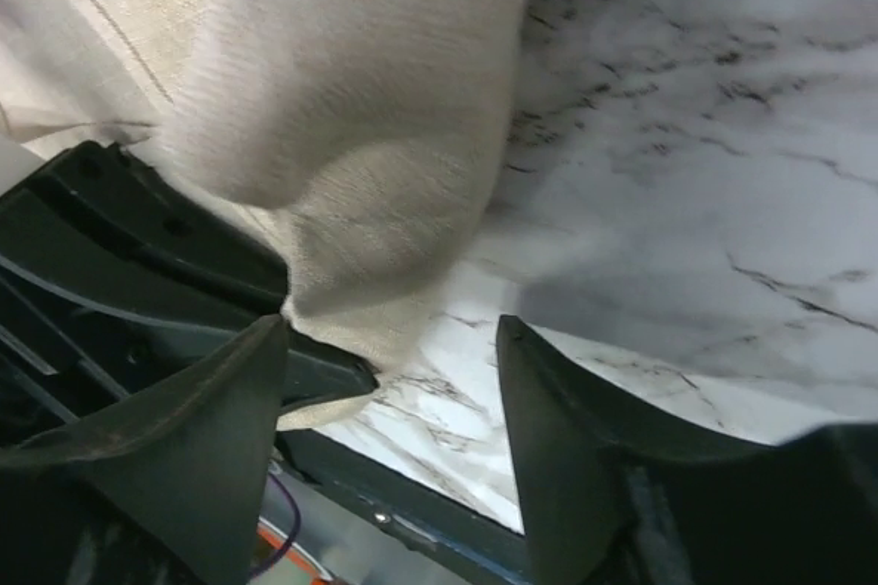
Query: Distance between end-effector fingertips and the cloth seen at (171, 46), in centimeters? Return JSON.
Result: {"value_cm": 9.1}
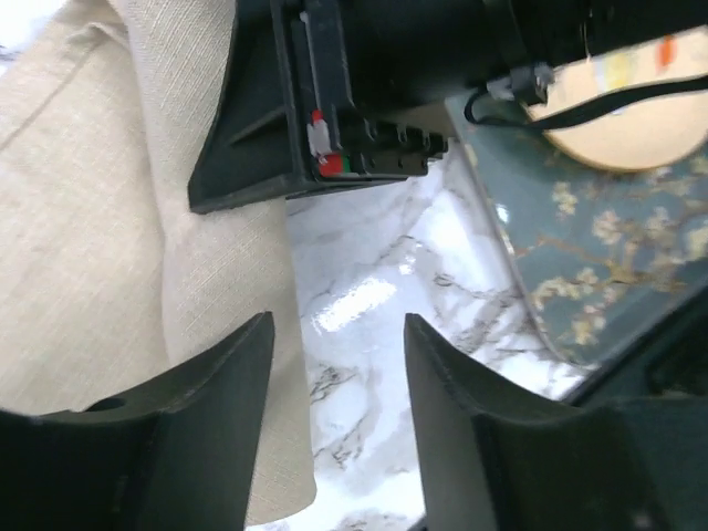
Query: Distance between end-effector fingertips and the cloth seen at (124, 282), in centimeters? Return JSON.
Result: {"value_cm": 12.3}
